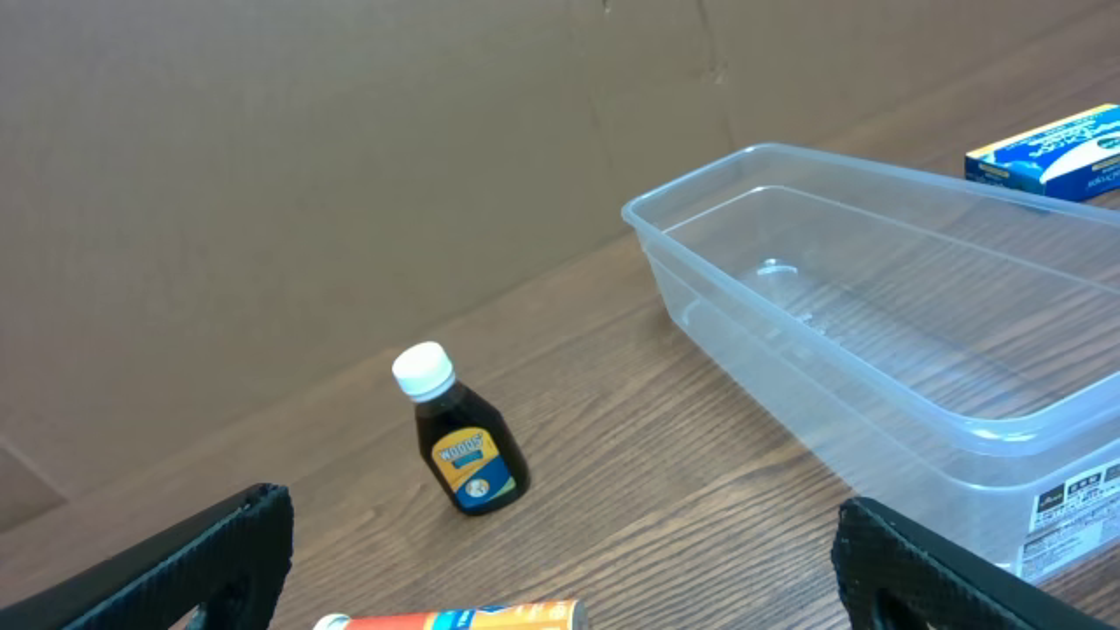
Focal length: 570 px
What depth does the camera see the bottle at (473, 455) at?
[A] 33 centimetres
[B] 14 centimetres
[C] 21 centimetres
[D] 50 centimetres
[A]
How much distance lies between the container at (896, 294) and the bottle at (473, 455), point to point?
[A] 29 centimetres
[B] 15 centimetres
[A]
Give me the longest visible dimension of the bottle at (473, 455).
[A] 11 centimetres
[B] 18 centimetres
[A]
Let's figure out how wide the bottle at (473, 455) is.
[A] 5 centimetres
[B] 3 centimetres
[A]
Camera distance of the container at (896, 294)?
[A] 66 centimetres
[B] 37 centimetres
[B]
